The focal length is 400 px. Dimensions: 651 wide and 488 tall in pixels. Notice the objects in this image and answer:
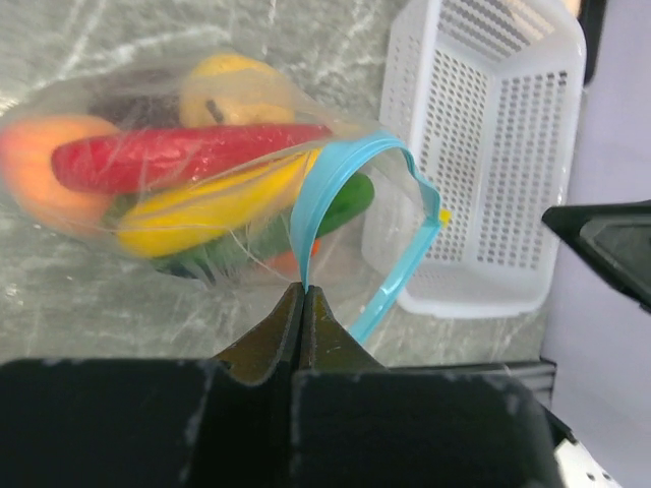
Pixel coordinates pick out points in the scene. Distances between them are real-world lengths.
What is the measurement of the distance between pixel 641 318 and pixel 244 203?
716 millimetres

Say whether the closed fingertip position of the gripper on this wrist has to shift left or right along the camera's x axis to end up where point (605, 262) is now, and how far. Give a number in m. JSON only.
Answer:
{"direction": "right", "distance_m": 0.161}

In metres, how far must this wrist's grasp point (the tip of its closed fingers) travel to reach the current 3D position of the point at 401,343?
0.392

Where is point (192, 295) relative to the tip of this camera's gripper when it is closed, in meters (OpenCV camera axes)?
(-0.113, 0.027, 0.212)

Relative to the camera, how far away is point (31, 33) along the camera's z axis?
0.915 ft

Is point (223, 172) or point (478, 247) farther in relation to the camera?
point (478, 247)

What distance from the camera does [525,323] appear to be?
66.7 centimetres

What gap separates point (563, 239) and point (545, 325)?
0.590 metres

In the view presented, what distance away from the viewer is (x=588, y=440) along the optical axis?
0.683 m

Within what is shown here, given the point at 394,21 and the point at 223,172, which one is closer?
the point at 223,172

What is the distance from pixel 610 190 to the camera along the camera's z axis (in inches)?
27.31

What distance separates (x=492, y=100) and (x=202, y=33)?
390 mm

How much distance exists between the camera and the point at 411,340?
1.712ft

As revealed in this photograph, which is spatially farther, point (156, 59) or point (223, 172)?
point (156, 59)

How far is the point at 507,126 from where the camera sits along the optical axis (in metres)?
0.530

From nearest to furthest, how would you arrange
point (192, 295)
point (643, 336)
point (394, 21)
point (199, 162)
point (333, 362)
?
point (333, 362) → point (199, 162) → point (192, 295) → point (394, 21) → point (643, 336)

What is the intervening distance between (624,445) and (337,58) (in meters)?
0.741

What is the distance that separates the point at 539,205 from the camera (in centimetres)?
49.8

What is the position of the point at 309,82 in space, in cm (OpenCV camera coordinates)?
(-1.4, -16.5, 39.9)

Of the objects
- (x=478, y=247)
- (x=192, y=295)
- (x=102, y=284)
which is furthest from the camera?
(x=478, y=247)

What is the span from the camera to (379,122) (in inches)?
17.52

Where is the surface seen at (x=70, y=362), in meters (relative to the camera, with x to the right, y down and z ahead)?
(-0.022, 0.010, 0.034)

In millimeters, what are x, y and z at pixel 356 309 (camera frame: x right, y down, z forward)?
(38, 73, 463)

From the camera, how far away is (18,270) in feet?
0.953

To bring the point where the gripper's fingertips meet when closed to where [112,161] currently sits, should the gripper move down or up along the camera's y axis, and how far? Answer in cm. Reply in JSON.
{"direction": "up", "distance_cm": 6.1}

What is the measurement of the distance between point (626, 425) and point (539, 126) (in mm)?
514

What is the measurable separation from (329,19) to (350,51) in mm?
38
